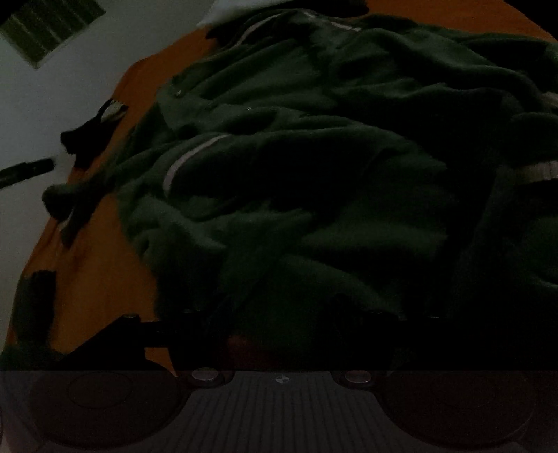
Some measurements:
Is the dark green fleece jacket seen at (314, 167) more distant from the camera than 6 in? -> Yep.
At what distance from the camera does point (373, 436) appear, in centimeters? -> Around 3.6 cm.
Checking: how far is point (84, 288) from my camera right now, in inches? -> Around 11.6 in.
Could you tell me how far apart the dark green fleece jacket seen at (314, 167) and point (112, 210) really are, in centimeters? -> Around 33.9 cm.
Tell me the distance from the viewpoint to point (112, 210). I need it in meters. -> Around 0.350 m.
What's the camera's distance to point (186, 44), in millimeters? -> Around 670 mm.
